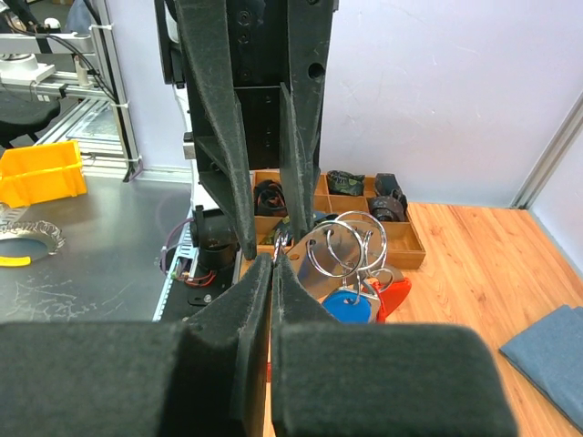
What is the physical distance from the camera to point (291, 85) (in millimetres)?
159

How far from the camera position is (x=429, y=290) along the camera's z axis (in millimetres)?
678

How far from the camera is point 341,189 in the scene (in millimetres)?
806

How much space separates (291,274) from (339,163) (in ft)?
2.61

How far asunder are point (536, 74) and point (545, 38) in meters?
0.07

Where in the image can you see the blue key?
(349,307)

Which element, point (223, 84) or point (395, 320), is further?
point (395, 320)

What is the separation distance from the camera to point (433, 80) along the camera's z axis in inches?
29.91

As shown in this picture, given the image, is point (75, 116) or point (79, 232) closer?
point (79, 232)

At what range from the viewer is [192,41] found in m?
0.15

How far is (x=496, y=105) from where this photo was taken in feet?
2.60

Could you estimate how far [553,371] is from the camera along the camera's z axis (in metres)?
0.55

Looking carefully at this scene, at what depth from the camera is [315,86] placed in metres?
0.16

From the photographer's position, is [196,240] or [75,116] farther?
[75,116]

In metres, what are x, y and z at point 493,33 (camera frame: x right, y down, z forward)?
(0.408, -0.365, 0.699)

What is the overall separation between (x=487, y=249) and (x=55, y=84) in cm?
139.6

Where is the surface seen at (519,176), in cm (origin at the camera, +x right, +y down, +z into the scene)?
(59.9, -10.4, 91.0)

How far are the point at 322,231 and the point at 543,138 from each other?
93.6 cm
